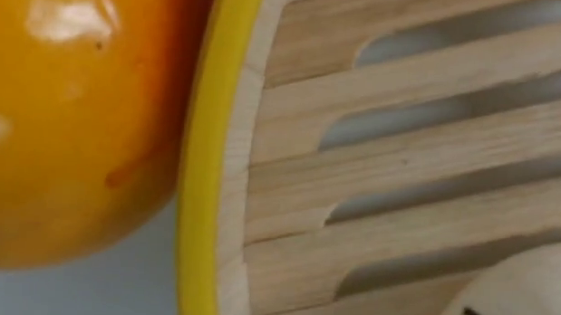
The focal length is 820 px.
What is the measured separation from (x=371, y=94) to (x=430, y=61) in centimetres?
1.2

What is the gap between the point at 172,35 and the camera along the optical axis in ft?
0.411

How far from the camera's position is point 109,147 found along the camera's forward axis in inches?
4.77

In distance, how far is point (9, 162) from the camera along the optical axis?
0.378ft

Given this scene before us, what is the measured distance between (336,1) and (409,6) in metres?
0.012

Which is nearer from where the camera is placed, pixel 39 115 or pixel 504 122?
pixel 39 115

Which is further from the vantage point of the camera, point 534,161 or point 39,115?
point 534,161

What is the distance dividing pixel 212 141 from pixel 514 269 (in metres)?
0.051

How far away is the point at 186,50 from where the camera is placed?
0.128 metres

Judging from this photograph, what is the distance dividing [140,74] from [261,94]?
0.082 feet

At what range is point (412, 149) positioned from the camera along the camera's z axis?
13.9 cm

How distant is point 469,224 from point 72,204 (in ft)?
0.214

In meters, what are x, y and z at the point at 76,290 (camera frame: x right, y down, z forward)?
(-0.046, 0.030, 0.188)

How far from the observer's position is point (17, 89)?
112 millimetres

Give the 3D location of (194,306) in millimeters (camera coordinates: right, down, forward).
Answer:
(-13, 22, 122)

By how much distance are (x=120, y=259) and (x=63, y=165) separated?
72 mm

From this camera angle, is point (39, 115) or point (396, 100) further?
point (396, 100)

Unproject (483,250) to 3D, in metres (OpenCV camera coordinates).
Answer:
(0.035, 0.016, 0.138)

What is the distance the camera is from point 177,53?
126 millimetres

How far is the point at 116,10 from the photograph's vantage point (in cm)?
11.8

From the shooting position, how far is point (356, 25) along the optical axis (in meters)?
0.140
